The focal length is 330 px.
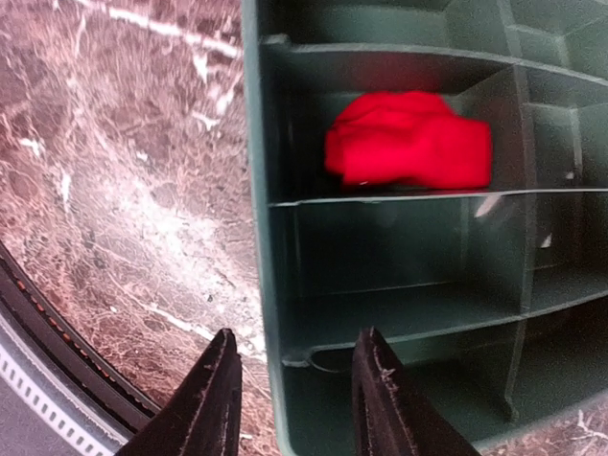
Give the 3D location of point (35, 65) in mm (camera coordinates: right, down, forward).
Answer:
(-202, -124, 170)

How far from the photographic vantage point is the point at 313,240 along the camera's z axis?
0.189 meters

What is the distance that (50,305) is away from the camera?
19.2 cm

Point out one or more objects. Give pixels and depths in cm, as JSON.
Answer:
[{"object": "plain red rolled sock", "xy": [410, 140], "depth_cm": 14.5}]

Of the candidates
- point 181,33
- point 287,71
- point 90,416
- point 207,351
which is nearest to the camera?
point 207,351

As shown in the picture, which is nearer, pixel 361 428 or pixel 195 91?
pixel 361 428

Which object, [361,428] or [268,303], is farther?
[268,303]

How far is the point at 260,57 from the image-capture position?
0.327 ft

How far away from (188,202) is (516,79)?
187 mm

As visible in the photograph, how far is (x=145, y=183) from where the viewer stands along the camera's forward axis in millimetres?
184

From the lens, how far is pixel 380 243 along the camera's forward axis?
0.626ft

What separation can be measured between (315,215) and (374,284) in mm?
55

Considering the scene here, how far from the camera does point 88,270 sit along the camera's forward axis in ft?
0.623

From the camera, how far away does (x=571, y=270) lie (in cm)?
18.1

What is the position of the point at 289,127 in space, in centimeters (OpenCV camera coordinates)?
(-0.8, -5.6, 17.8)

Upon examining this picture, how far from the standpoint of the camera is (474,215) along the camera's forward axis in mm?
180

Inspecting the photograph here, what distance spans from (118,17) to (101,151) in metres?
0.097

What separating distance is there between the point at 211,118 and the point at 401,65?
110 millimetres
